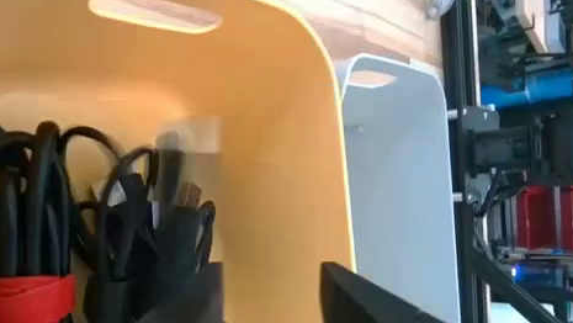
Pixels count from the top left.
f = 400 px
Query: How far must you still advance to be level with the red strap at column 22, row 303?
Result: 11 mm
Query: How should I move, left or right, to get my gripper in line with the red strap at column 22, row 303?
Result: left
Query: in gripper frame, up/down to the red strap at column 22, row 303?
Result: down 14 mm
